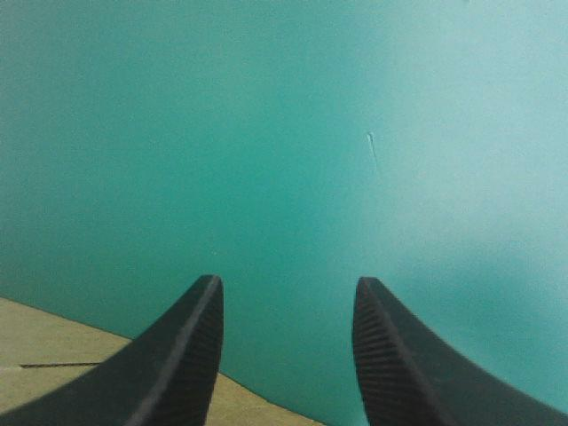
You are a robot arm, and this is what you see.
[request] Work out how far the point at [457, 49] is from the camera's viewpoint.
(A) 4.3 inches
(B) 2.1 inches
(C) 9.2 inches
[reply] (C) 9.2 inches
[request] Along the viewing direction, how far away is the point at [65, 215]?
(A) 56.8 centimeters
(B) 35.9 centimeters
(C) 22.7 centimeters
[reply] (B) 35.9 centimeters
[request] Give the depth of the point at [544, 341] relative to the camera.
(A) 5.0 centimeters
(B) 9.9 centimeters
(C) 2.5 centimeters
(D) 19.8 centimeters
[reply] (D) 19.8 centimeters
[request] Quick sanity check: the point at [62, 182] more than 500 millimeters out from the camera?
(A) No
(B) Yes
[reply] (A) No
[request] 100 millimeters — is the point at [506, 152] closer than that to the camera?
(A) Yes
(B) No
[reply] (B) No
